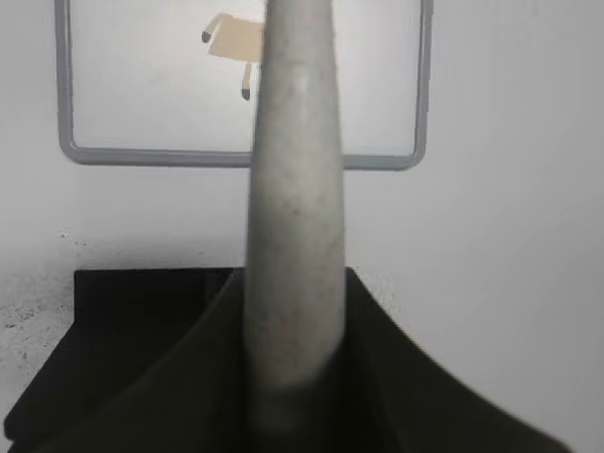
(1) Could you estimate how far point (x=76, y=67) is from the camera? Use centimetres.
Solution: I'd say 27.6 cm.
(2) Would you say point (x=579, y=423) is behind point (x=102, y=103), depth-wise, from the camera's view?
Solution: yep
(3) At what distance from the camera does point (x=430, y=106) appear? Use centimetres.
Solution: Its depth is about 32.2 cm.
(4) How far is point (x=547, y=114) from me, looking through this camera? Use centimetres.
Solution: It's 33.9 cm away.
